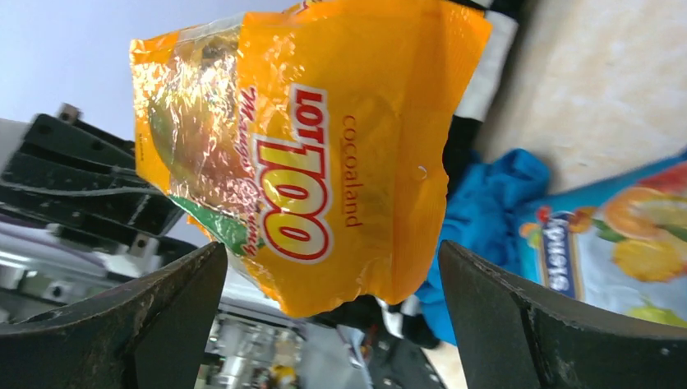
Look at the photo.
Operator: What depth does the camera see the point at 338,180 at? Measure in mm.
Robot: 132 millimeters
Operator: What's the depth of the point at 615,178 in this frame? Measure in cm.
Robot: 28.6 centimeters
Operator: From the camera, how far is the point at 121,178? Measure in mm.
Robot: 222 millimeters
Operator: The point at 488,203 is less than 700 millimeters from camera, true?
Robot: yep
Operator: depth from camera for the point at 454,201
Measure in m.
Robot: 0.457 meters
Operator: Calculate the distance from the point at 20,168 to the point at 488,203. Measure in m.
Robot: 0.397 meters
